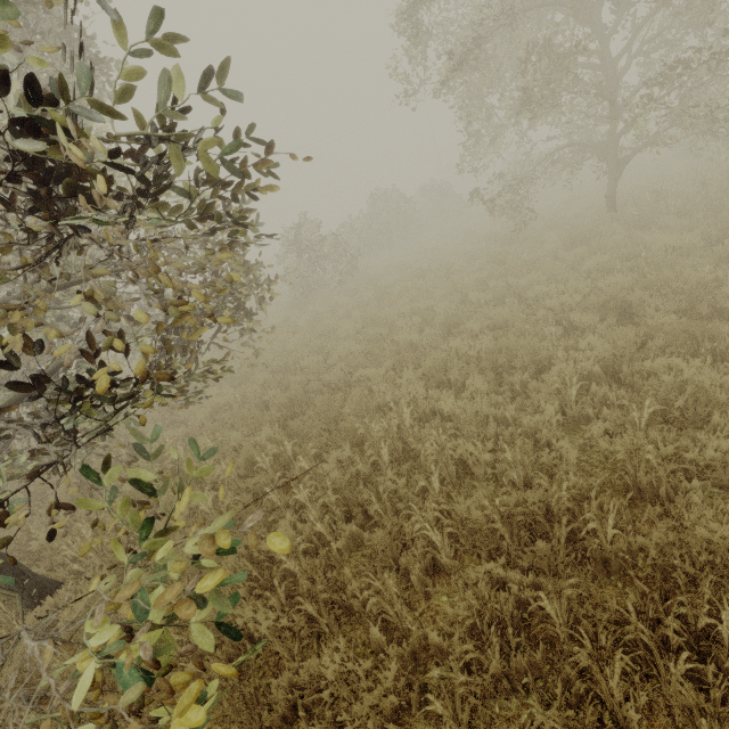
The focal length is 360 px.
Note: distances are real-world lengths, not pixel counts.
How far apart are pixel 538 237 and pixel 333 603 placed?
43.6 feet

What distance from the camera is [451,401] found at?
5.41 metres

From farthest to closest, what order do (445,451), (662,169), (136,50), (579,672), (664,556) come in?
(662,169) > (445,451) > (664,556) > (579,672) > (136,50)

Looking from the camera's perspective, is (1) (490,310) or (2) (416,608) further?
(1) (490,310)

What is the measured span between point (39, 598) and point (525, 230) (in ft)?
49.7

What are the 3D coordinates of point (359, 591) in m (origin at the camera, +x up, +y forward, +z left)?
(-2.20, 3.53, 0.05)

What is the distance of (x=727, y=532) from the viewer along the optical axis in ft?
8.42

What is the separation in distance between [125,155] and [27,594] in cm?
597

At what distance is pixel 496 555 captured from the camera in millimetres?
3578

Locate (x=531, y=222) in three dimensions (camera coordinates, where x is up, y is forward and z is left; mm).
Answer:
(5809, 14930, -6835)

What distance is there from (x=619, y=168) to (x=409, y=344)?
8996mm

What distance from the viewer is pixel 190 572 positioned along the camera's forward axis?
4.55 metres

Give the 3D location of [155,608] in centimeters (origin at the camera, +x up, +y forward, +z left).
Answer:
(-90, 134, 77)

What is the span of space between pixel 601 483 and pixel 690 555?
3.48 ft

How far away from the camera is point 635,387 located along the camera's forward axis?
473cm

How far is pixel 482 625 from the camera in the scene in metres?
2.79

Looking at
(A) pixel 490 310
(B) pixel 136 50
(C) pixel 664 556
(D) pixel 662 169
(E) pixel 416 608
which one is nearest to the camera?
(B) pixel 136 50

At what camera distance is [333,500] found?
449 centimetres

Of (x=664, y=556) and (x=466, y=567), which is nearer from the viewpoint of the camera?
(x=664, y=556)

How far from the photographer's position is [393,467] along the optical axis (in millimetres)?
4984

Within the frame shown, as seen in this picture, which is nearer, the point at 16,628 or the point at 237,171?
the point at 237,171

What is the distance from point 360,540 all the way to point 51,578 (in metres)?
4.83

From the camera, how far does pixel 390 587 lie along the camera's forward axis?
3125 mm
